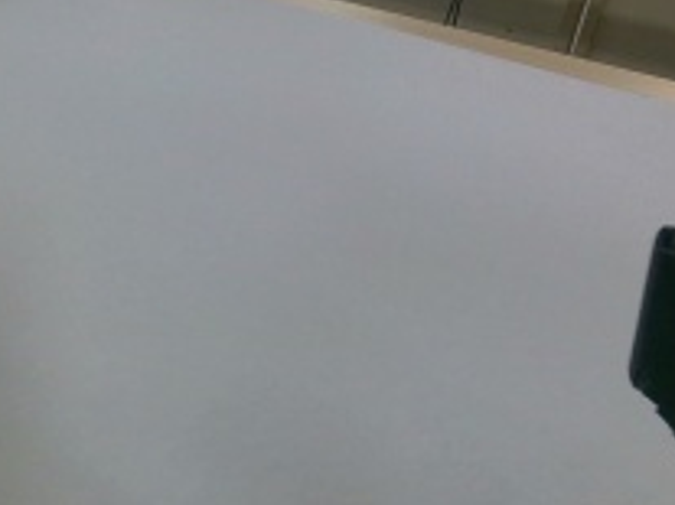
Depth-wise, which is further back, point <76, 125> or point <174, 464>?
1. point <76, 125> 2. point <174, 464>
1. point <76, 125>
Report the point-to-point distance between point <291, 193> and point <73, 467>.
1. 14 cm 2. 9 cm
1. 14 cm
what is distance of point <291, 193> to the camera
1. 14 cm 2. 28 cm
2. 28 cm
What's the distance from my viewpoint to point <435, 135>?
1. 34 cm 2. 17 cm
1. 34 cm
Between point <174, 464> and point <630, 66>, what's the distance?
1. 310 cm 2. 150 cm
2. 150 cm
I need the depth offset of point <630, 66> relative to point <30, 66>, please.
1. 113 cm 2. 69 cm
1. 113 cm
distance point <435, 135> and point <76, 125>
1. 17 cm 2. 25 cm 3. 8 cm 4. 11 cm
1. 17 cm
